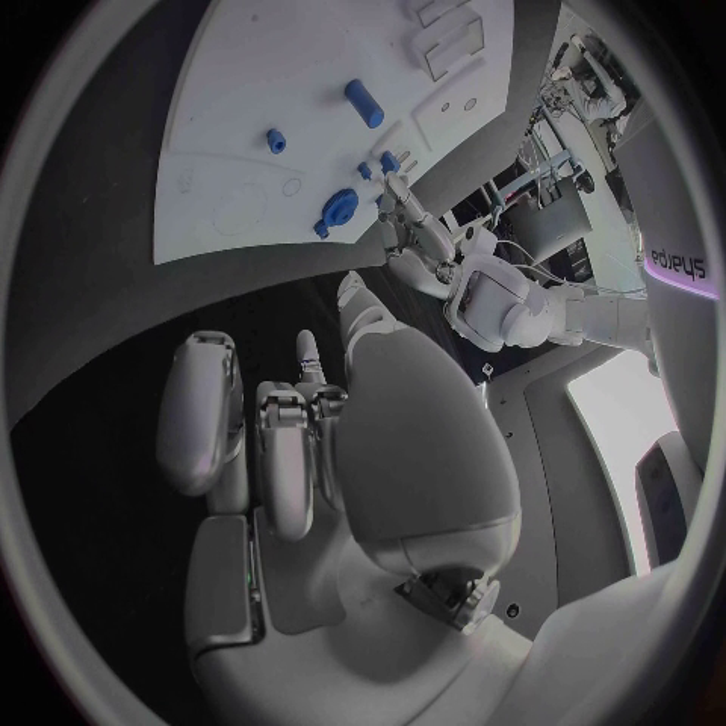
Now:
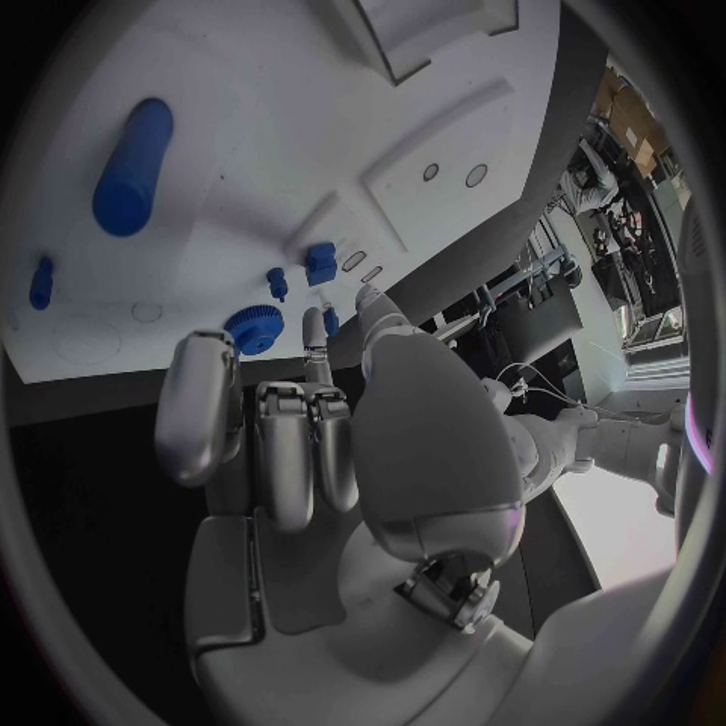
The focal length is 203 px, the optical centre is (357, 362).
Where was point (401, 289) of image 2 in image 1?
[425, 181]
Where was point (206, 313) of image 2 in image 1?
[318, 192]
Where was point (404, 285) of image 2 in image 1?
[428, 176]
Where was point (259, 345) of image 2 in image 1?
[345, 216]
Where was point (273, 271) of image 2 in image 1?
[361, 164]
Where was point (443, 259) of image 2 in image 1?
[454, 157]
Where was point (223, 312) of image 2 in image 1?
[327, 192]
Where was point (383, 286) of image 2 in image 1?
[415, 177]
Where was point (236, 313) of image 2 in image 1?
[333, 194]
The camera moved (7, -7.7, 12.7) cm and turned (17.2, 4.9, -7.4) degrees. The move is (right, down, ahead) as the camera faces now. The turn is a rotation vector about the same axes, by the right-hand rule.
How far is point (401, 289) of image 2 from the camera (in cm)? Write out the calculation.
Same point in image 1: (425, 181)
Lens distortion: too large to triangulate
Depth ≈ 30.4 cm
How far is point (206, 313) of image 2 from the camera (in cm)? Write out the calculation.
Same point in image 1: (318, 192)
Lens distortion: too large to triangulate
Depth ≈ 13.7 cm
